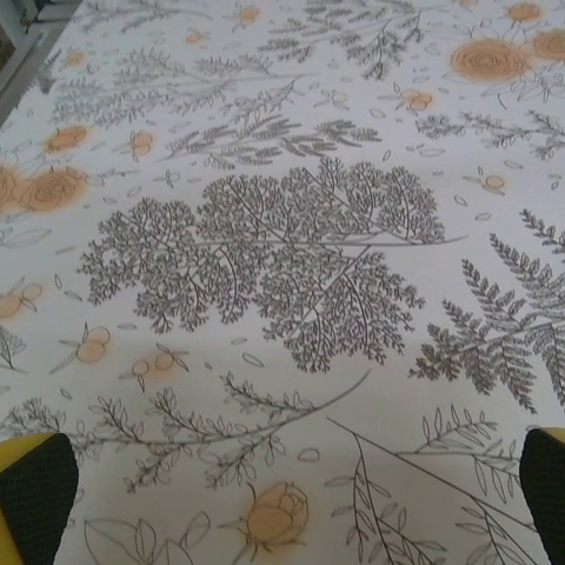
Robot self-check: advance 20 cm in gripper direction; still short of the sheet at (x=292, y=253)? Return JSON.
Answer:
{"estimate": false}
